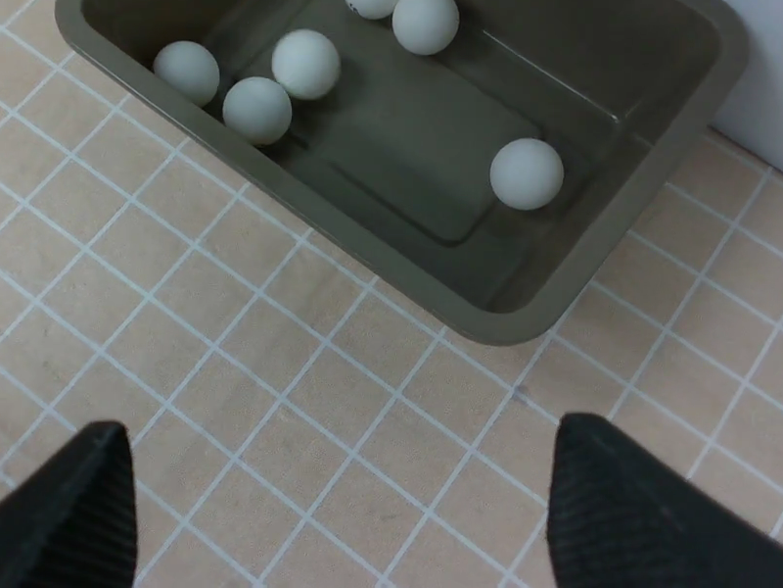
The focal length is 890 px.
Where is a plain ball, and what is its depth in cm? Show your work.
Location: (184, 67)
Opposite edges: (163, 48), (217, 89)
Span in pixels = √((217 - 163)² + (89 - 48)²) = 68 px
Physical span ≈ 3.9 cm
Distance = focal length · physical span / span in pixels = 890 · 3.9 / 68 = 51.0 cm
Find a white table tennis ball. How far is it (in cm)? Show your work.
Location: (528, 172)
Opposite edges: (490, 174), (563, 174)
Span in pixels = 563 - 490 = 73 px
Physical span ≈ 3.9 cm
Distance = focal length · physical span / span in pixels = 890 · 3.9 / 73 = 47.5 cm
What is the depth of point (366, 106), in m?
0.545
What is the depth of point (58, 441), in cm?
46.9
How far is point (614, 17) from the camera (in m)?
0.499
